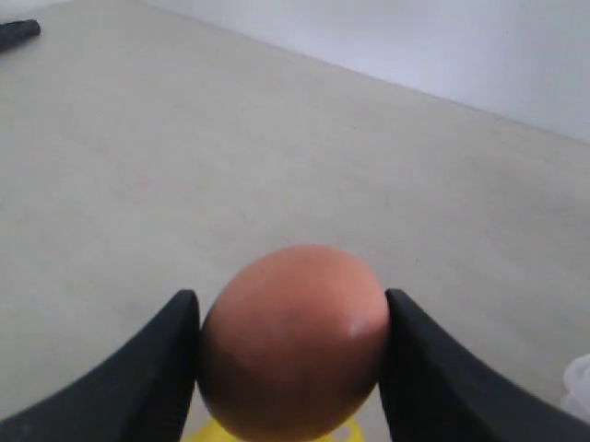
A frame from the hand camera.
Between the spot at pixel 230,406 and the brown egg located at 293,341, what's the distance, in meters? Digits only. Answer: 0.020
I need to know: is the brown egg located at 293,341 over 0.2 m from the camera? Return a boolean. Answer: false
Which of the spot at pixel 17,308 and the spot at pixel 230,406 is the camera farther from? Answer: spot at pixel 17,308
